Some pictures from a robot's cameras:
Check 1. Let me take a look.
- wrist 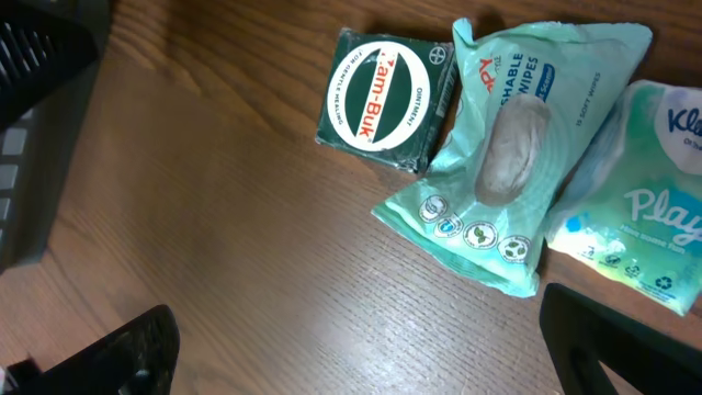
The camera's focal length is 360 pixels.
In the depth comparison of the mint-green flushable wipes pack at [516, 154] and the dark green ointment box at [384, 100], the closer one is the mint-green flushable wipes pack.
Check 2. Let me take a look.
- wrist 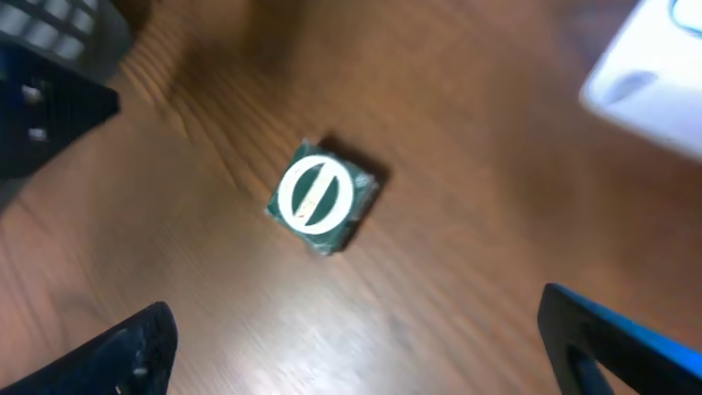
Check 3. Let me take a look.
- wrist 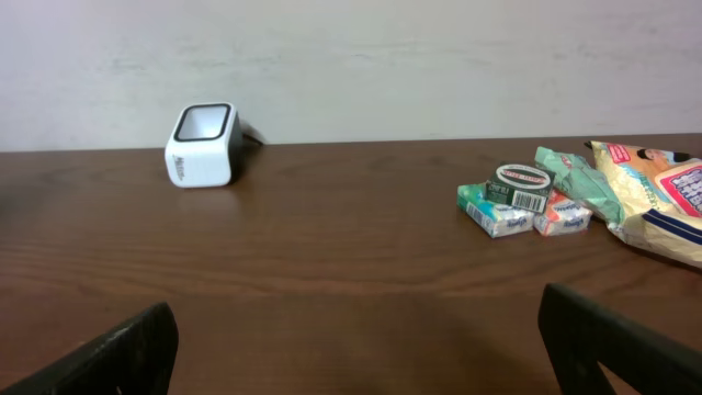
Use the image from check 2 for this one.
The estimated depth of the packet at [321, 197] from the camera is 25.3 centimetres.
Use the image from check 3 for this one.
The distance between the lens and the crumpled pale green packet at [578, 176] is 38.5 centimetres.
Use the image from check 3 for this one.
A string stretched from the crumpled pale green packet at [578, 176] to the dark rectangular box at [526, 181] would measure 6.2 centimetres.
